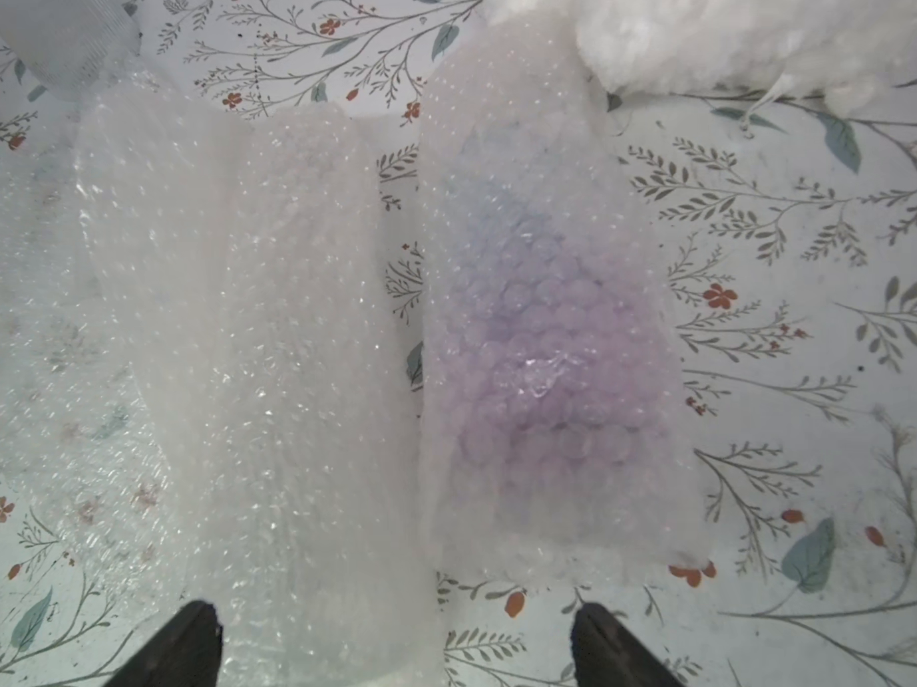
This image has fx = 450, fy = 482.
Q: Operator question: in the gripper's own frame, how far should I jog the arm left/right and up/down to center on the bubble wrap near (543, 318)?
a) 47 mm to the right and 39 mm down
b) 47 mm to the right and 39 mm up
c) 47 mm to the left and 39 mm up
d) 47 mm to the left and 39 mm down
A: b
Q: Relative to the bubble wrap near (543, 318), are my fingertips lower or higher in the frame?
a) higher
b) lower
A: b
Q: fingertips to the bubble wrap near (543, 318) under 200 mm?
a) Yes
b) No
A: a
